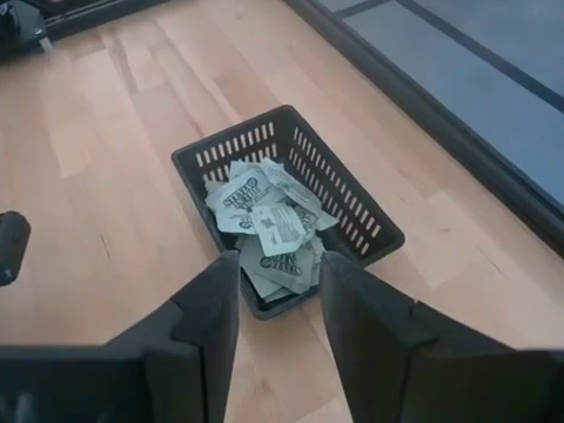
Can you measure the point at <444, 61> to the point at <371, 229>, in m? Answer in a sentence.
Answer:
The direct distance between the point at <444, 61> and the point at <371, 229> works out to 1.672m.
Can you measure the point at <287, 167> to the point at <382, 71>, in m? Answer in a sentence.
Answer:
The direct distance between the point at <287, 167> and the point at <382, 71> works out to 0.155m.
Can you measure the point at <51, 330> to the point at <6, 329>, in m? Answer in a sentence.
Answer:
The direct distance between the point at <51, 330> and the point at <6, 329> works out to 0.037m.
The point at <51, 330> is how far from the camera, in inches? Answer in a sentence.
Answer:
Relative to the camera, the point at <51, 330> sits at a depth of 11.0in.
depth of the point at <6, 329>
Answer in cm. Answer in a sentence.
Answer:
The z-distance from the camera to the point at <6, 329> is 27.9cm.
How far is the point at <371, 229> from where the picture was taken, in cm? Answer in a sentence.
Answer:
The distance between the lens and the point at <371, 229> is 28.5cm.
